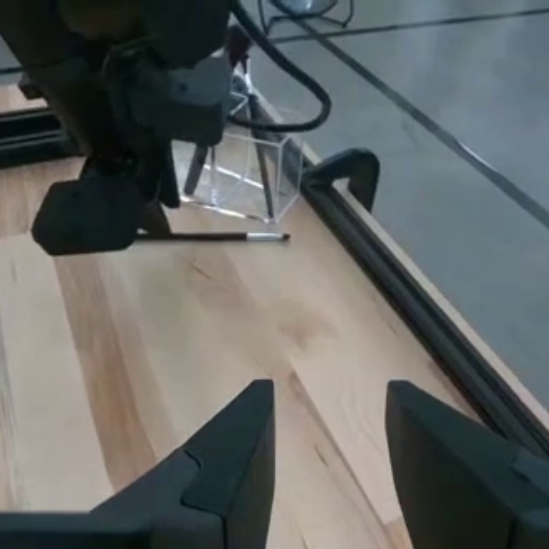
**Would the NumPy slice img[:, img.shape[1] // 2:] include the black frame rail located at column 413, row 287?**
yes

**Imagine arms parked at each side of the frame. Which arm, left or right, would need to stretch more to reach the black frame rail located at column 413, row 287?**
left

